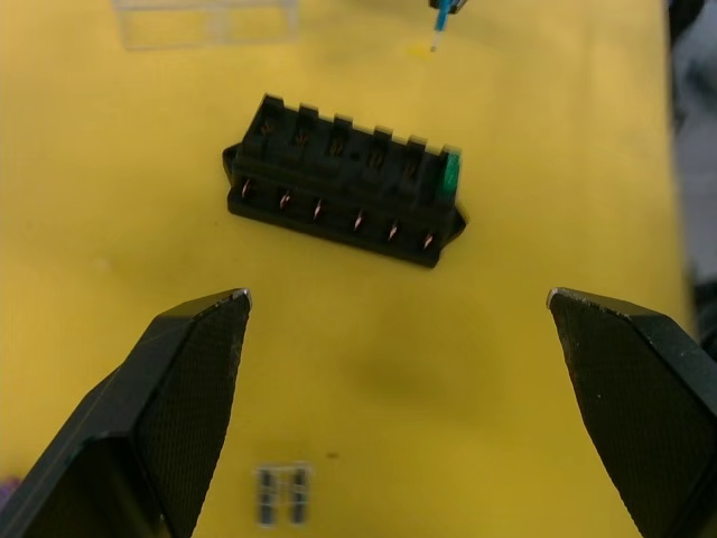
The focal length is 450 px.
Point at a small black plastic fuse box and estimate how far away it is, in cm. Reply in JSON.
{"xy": [312, 174], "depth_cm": 17.0}
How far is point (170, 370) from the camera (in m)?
0.06
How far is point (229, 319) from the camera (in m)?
0.09
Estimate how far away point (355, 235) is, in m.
0.18
